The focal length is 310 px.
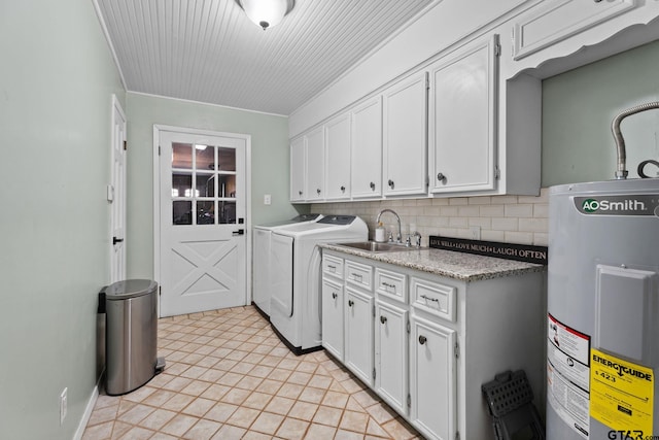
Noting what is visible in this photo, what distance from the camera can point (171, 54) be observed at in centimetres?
261

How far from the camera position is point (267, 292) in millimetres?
3348

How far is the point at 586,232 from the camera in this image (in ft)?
3.28

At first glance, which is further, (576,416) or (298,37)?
(298,37)

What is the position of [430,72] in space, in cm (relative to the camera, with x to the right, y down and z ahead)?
(64, -93, 197)

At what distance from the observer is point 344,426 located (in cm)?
174

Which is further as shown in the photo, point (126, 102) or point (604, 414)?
point (126, 102)

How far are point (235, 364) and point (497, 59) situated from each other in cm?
267

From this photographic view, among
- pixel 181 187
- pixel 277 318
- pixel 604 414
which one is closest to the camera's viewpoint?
pixel 604 414

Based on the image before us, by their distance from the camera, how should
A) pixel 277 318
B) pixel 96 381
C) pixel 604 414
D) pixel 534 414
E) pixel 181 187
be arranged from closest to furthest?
pixel 604 414, pixel 534 414, pixel 96 381, pixel 277 318, pixel 181 187

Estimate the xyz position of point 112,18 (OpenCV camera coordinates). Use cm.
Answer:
(-146, -136, 212)

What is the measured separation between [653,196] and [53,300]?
2119mm

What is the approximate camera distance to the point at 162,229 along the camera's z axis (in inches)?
140

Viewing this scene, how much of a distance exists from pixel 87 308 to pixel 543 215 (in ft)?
8.60

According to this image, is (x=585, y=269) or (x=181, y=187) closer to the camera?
(x=585, y=269)

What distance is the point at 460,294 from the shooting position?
1394mm

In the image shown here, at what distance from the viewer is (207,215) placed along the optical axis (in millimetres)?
3799

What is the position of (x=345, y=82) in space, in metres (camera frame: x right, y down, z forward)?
(0.15, -1.27, 2.90)

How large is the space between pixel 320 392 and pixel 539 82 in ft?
7.45

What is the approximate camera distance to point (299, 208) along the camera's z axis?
4.37 m

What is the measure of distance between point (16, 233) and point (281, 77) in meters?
2.53

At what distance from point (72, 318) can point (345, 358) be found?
1.65 meters

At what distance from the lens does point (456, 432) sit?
1.41 m
